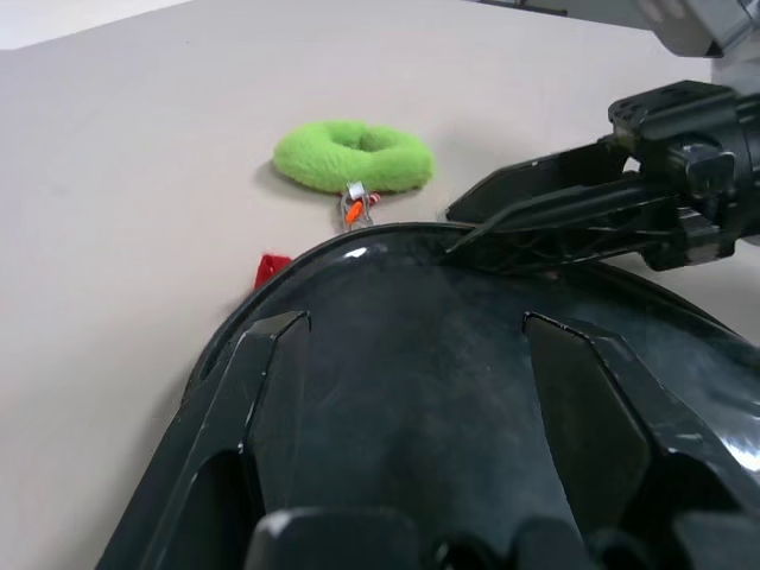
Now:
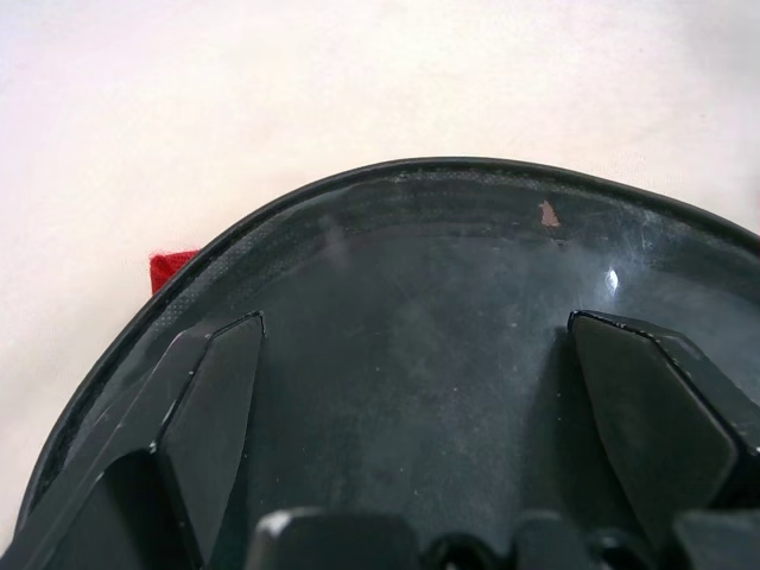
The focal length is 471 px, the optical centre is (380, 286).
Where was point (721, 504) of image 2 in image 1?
on the gripper
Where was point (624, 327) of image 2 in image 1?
on the gripper
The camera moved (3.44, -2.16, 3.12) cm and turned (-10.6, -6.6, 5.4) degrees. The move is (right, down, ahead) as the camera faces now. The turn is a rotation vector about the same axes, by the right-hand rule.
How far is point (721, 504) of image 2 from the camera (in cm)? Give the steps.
Same point in image 1: it moves with the camera, so can't triangulate
Depth ≈ 5.9 cm
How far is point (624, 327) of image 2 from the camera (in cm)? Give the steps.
Same point in image 1: it moves with the camera, so can't triangulate
Depth ≈ 8.8 cm
